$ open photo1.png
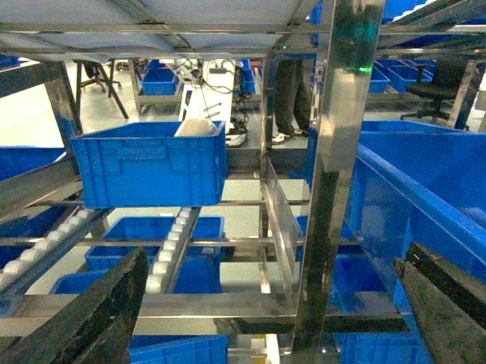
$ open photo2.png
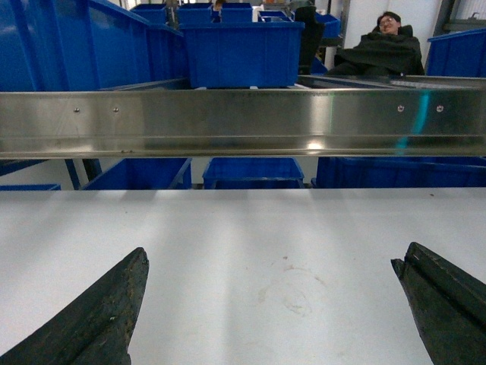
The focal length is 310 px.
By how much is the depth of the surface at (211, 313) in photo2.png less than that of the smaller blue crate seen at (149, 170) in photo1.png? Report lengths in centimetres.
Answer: 34.7 centimeters
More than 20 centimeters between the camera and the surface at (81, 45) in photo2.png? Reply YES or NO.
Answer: YES
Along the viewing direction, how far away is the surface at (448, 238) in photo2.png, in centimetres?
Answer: about 43.4 centimeters
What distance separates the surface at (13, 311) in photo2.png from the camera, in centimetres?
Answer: about 32.9 centimeters
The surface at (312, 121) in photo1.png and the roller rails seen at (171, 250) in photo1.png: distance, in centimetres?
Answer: about 34.3 centimeters
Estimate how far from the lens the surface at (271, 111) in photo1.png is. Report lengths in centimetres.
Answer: about 101.4 centimeters
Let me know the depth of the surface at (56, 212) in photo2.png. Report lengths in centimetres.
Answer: about 49.0 centimeters
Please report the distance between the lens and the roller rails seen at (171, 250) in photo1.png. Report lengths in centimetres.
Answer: about 54.1 centimeters
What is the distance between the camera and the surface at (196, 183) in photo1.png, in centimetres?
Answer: about 69.2 centimeters
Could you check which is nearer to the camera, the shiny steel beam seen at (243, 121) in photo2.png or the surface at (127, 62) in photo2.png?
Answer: the shiny steel beam seen at (243, 121) in photo2.png
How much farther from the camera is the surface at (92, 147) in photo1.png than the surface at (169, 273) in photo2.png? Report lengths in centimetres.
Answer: 27.6 centimeters
